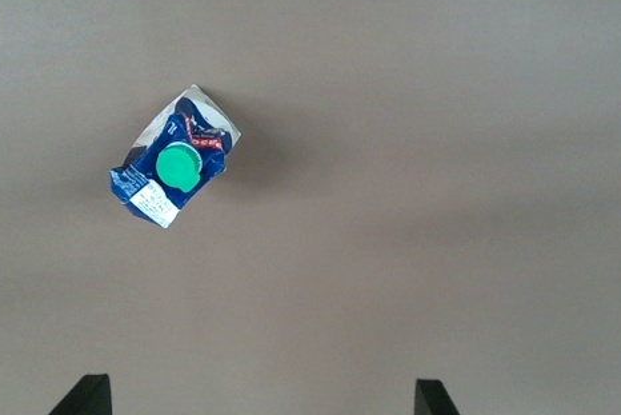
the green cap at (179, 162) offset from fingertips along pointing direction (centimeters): 23
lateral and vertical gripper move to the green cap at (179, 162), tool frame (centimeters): left: 8; up: 6
